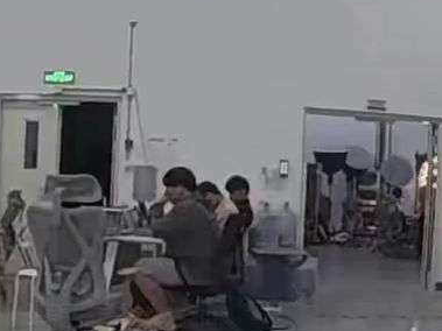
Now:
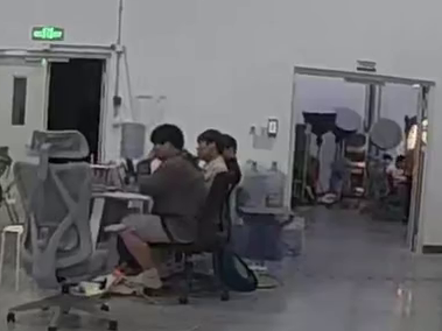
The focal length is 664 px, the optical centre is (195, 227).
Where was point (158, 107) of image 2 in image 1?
[169, 150]
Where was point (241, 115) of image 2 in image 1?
[253, 157]
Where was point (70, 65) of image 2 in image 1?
[81, 109]
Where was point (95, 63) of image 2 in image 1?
[106, 106]
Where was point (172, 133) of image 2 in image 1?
[184, 176]
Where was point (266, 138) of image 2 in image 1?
[277, 178]
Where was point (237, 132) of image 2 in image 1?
[248, 173]
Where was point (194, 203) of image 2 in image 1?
[207, 245]
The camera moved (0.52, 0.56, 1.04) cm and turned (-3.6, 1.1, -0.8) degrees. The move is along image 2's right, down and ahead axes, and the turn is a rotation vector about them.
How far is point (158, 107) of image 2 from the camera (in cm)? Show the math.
In image 1: (169, 150)
Lens distortion: small
With the camera's turn undone = (169, 150) rotated by (3.6, -1.1, 0.8) degrees = (157, 107)
Disparity in x = 157 − 158 = -1 px, too small to triangulate
Depth by eye ≈ 735.3 cm
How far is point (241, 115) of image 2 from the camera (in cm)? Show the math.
In image 1: (253, 157)
Lens distortion: small
With the camera's turn undone = (253, 157) rotated by (3.6, -1.1, 0.8) degrees = (242, 115)
Disparity in x = 242 − 241 = 1 px, too small to triangulate
Depth by eye ≈ 743.7 cm
